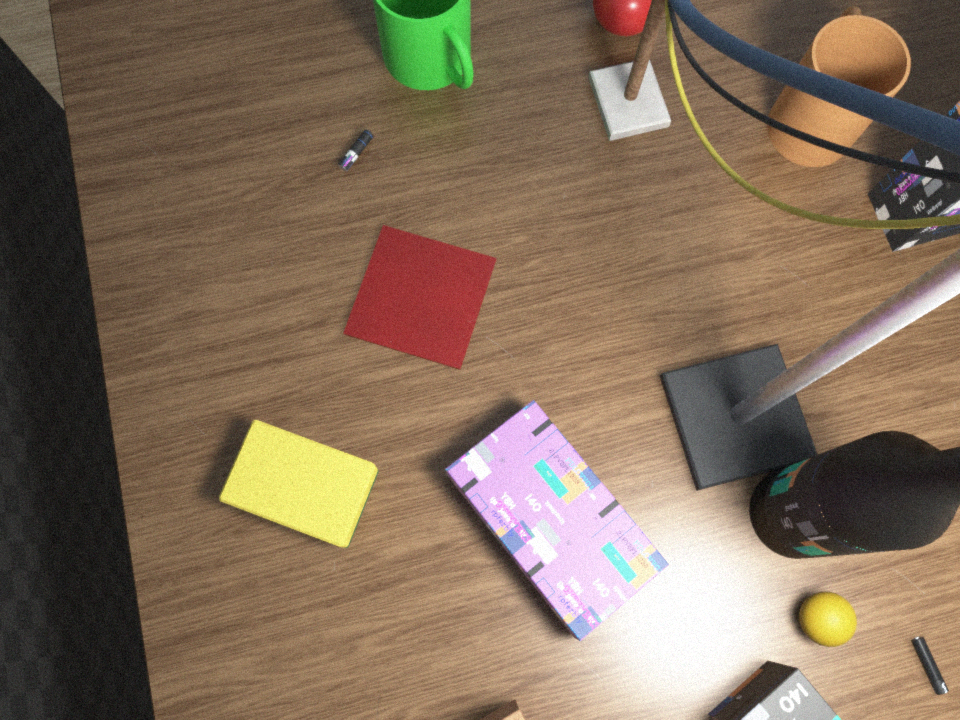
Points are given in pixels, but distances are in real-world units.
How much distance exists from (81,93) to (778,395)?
0.698 metres

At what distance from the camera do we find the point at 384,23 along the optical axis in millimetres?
756

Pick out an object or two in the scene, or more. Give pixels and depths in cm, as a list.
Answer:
- ball (828, 619): 66.7 cm
- battery (929, 665): 68.9 cm

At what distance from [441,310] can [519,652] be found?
0.300 metres

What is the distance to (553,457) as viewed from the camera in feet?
2.296

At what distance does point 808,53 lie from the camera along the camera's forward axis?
28.51 inches

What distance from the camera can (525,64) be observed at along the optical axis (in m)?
0.840

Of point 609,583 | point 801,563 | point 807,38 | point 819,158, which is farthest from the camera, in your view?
point 807,38

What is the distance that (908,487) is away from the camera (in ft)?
1.648

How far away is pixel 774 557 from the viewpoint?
28.34 inches

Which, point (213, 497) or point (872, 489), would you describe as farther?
point (213, 497)

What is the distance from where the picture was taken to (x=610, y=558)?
2.229 feet

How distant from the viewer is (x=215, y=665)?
0.696m

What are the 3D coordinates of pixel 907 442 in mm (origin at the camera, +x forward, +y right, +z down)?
(529, 264, 51)

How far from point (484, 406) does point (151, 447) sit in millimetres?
291

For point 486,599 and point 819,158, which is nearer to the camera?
point 486,599

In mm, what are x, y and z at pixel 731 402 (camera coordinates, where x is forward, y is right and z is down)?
(738, 217, 37)

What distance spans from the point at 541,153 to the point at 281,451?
367 mm
